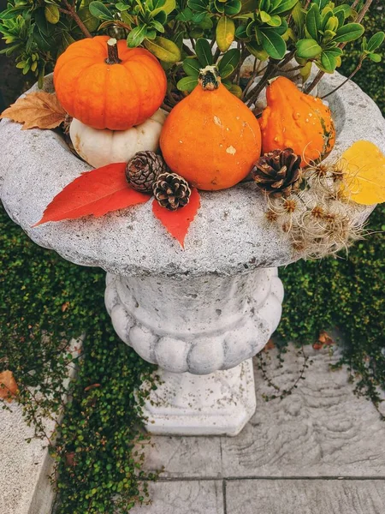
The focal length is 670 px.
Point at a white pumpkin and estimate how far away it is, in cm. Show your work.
Pixel: (115, 140)
Opposite edges: (74, 147), (159, 134)
Apparent size = √((159 - 74)² + (147 - 134)²) = 86 px
Physical size ≈ 9.2 cm
Distance = focal length × physical size / apparent size = 670 × 9.2 / 86 = 71.7 cm
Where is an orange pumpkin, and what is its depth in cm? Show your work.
Pixel: (210, 135)
Opposite edges: (206, 67), (215, 189)
Apparent size = √((215 - 206)² + (189 - 67)²) = 122 px
Physical size ≈ 12.1 cm
Distance = focal length × physical size / apparent size = 670 × 12.1 / 122 = 66.5 cm
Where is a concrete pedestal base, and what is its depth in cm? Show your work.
Pixel: (198, 343)
Opposite edges: (184, 278), (215, 433)
Apparent size = √((215 - 184)² + (433 - 278)²) = 158 px
Physical size ≈ 21.7 cm
Distance = focal length × physical size / apparent size = 670 × 21.7 / 158 = 92.0 cm
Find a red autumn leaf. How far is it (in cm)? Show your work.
Pixel: (93, 195)
Opposite edges: (33, 225), (148, 194)
Apparent size = √((148 - 33)² + (225 - 194)²) = 119 px
Physical size ≈ 11.8 cm
Distance = focal length × physical size / apparent size = 670 × 11.8 / 119 = 66.4 cm
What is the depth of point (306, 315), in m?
1.219
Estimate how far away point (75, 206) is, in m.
0.657
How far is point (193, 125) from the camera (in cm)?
65.8
